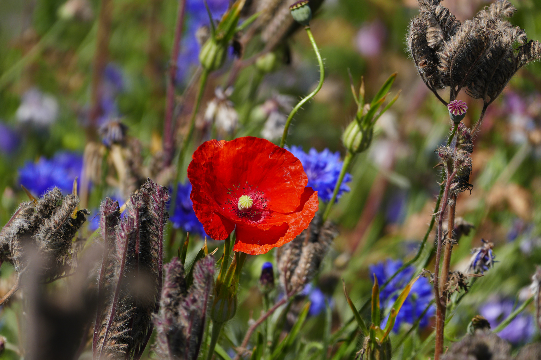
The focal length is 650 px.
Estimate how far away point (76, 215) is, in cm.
26.3
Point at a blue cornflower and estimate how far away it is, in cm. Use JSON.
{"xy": [395, 290], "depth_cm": 36.3}
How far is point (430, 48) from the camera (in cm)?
26.9
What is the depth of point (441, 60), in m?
0.264
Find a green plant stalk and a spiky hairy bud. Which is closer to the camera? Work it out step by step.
Green plant stalk: at (186, 140), depth: about 36.0 cm
Spiky hairy bud: at (304, 255), depth: about 30.6 cm
Depths: 30.6 < 36.0
Answer: spiky hairy bud
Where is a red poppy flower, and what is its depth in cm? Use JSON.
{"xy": [250, 192], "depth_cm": 29.2}
